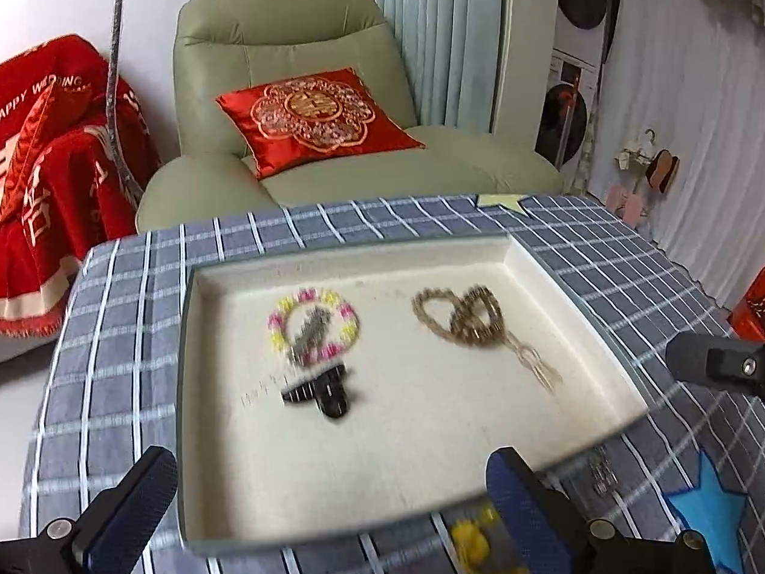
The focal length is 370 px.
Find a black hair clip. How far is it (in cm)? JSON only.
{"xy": [325, 388], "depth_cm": 21.1}
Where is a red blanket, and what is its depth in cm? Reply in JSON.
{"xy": [46, 251], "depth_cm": 59.5}
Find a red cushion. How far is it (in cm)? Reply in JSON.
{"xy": [298, 121], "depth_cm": 76.4}
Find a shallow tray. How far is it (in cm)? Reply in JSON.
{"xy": [268, 473], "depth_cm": 19.2}
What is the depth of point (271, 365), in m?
0.24
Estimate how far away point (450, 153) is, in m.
0.80
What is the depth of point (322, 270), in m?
0.30
